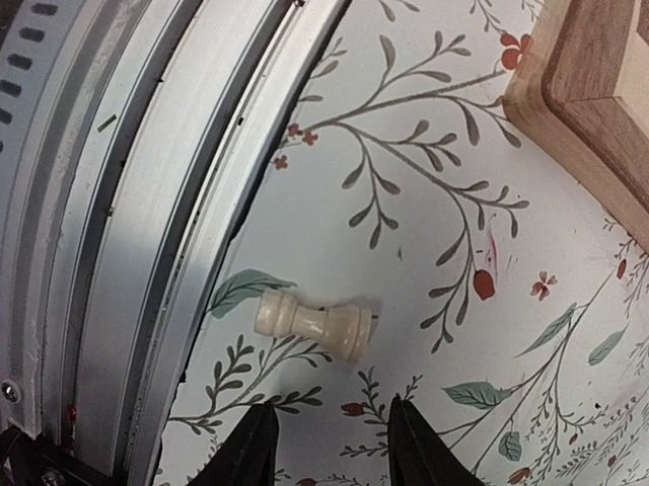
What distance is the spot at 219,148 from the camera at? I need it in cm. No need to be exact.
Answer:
9
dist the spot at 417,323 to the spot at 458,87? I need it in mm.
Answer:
75
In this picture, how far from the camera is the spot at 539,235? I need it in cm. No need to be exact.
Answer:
10
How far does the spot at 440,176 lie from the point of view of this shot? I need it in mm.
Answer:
98
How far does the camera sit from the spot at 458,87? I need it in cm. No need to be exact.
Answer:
9
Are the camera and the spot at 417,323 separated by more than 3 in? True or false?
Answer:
True
